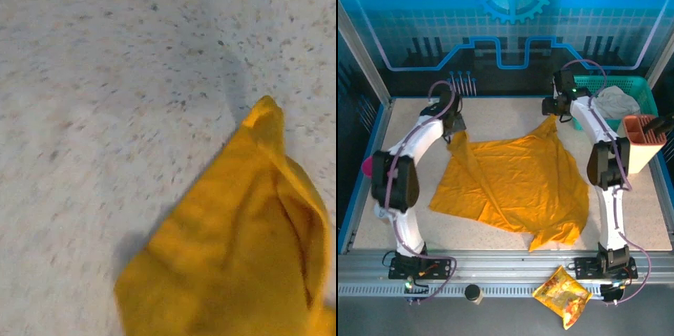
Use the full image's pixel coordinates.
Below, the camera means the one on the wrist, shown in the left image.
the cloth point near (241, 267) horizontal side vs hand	right
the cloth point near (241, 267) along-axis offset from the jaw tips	3.6 in
